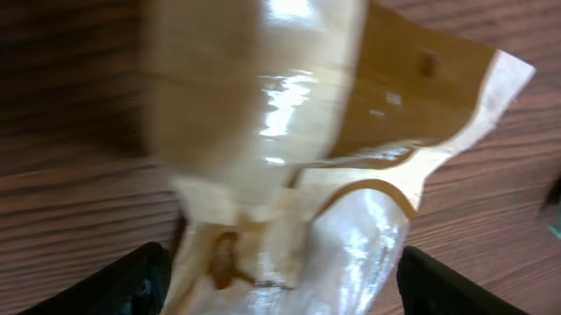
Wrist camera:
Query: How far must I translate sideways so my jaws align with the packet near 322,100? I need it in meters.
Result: 0.018 m right, roughly.
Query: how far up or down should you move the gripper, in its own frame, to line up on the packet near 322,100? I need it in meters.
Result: It's 0.041 m up.
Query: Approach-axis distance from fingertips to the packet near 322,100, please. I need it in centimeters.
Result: About 4.8 cm.
